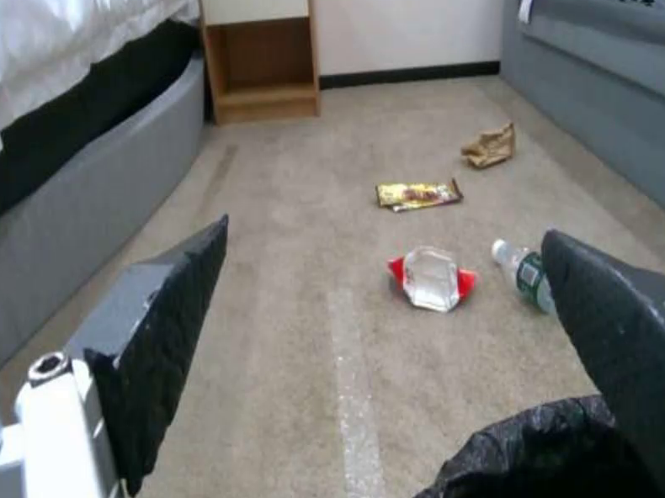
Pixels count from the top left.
Between the surface at [352, 75] and the surface at [547, 116], the distance is 83.1 centimeters.
The surface at [276, 276] and the surface at [449, 287] sit about 33.5 centimeters from each other.
The surface at [276, 276] is at a depth of 82.4 centimeters.
Along the camera's viewing axis, the surface at [180, 490] is 51.1 centimeters out.
The range from the camera to the surface at [547, 116] is 137.4 centimeters.
In camera coordinates, the surface at [449, 319] has a depth of 69.5 centimeters.
